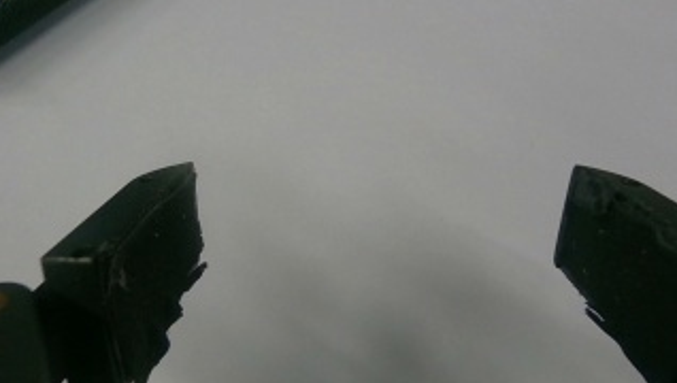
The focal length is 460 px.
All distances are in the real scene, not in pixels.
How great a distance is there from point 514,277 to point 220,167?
0.138 meters

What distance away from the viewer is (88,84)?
247mm

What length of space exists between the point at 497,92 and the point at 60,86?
0.235 metres

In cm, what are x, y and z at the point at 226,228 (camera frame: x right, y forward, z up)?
(-4.8, 20.1, -1.6)

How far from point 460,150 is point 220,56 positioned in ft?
0.470

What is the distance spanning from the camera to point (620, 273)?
0.256ft

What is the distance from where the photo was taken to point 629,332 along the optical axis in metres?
0.077

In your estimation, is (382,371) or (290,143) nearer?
(382,371)

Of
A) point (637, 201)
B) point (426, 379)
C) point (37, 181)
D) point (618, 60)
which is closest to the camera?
point (637, 201)

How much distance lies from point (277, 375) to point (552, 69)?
21.3 cm

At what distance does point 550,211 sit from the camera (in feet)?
0.676

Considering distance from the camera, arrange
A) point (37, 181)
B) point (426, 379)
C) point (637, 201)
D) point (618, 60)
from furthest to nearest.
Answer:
point (618, 60), point (37, 181), point (426, 379), point (637, 201)

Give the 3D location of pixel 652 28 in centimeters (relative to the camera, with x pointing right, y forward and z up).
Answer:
(18.8, 27.4, 9.8)

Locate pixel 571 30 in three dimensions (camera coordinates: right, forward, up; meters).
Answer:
(0.139, 0.273, 0.096)

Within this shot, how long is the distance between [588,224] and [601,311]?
0.050 ft

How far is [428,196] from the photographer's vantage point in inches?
8.28

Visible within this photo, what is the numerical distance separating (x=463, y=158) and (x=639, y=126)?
9.5 centimetres

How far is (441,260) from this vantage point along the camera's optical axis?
0.193 metres

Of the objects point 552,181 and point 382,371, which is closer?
point 382,371

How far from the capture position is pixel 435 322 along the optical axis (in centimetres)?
18.0

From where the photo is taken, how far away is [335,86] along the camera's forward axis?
24.7 cm

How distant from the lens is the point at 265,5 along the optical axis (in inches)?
11.20

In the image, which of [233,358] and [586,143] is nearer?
[233,358]
